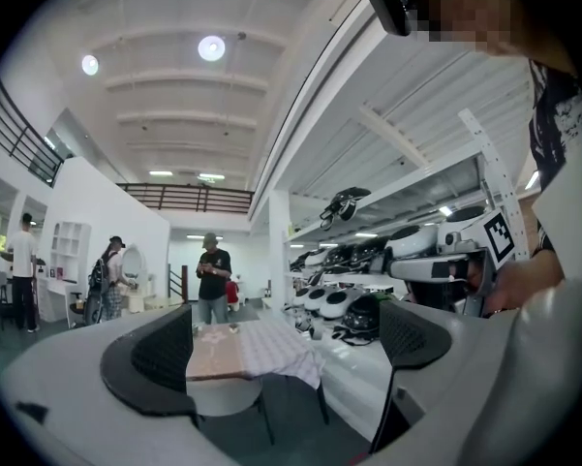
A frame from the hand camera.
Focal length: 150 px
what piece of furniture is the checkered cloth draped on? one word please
table

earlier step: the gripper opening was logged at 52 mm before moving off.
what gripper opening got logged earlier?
it was logged at 52 mm.

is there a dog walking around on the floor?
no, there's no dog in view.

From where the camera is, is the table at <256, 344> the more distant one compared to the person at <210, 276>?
No

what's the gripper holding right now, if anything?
nothing, it's empty

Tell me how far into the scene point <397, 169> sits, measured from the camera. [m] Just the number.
1.97

